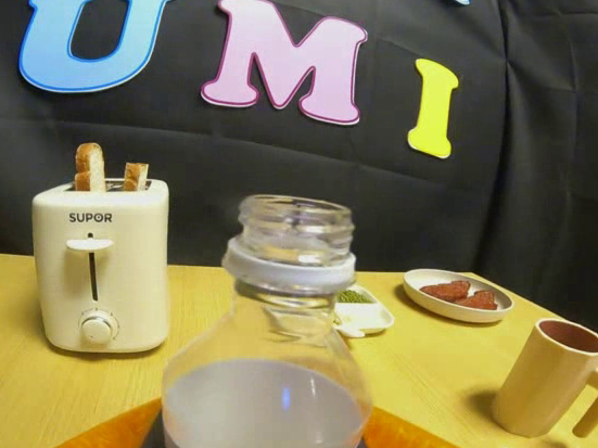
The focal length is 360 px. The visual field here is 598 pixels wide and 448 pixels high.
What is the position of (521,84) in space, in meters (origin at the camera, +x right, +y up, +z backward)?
(0.759, 0.556, -0.934)

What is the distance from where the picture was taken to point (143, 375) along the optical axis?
0.263m

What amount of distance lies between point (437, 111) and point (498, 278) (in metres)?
0.620

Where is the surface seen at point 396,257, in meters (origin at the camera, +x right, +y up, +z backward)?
(0.248, -0.093, -0.870)

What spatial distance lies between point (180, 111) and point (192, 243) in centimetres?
28.8

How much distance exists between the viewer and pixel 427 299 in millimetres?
502

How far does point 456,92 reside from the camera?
858 mm

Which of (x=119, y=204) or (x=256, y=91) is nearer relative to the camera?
(x=119, y=204)

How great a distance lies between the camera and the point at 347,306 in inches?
17.73

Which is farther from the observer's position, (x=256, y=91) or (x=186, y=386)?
(x=256, y=91)

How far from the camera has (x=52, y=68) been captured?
0.474 metres

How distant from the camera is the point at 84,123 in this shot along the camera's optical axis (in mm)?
526

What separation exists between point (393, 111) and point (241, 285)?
2.633ft

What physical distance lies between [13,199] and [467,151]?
1087 mm

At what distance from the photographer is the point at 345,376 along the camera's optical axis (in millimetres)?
90

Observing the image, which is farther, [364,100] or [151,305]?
[364,100]

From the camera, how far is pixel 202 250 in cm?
66.4

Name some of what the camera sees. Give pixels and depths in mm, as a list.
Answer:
- white toaster (101,268): 261 mm
- orange coaster (104,446): 83 mm
- plate (458,294): 543 mm
- beige cup (549,375): 207 mm
- small white dish (366,315): 437 mm
